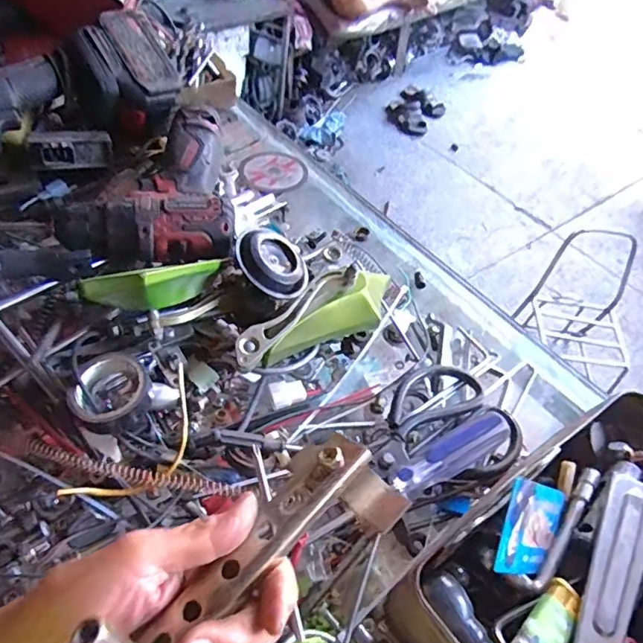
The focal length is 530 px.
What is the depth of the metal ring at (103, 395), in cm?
37.0
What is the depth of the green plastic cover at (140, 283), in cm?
38.3
